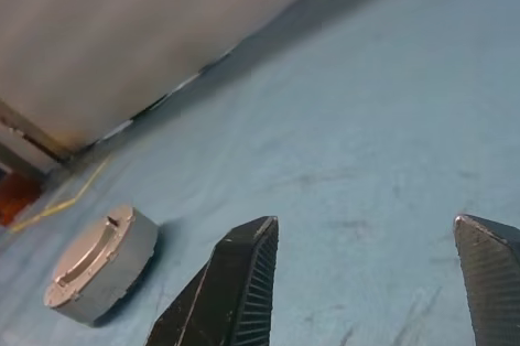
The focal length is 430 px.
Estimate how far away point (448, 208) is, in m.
0.205
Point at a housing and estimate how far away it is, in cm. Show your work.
Pixel: (100, 266)
Edge pixels: (64, 315), (139, 212)
Size in pixels = √((139 − 64)² + (315 − 212)²) = 127 px
Real size ≈ 9.0 cm
Depth = focal length × real size ÷ size in pixels = 430 × 9.0 ÷ 127 = 30.5 cm
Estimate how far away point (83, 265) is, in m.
0.313
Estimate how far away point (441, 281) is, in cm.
18.0
